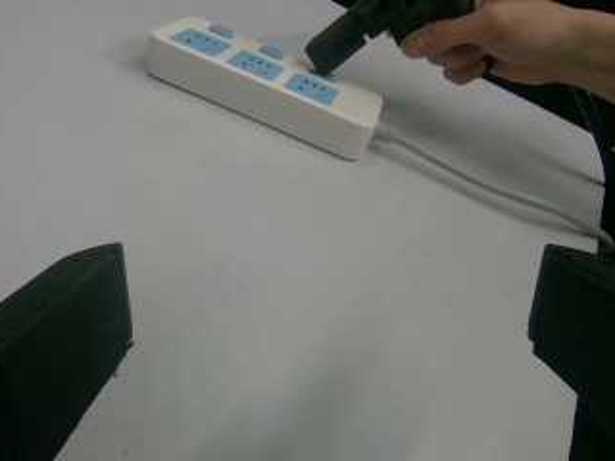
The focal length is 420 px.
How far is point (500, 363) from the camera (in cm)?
20.0
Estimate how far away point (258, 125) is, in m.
0.288
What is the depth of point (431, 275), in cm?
23.1
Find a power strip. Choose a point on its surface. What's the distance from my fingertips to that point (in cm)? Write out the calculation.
Where the fingertips would meet: pixel (325, 258), depth ≈ 11.4 cm
Power strip: pixel (225, 68), depth ≈ 27.4 cm
Forward = object depth - fingertip depth = 27.4 - 11.4 = 16.0 cm
Right of the fingertips ≈ -5.2 cm
Down from the fingertips ≈ -11.5 cm
Straight-line distance = √(forward² + right² + down²) = √(16.0² + (-5.2)² + (-11.5)²) = 20.4 cm
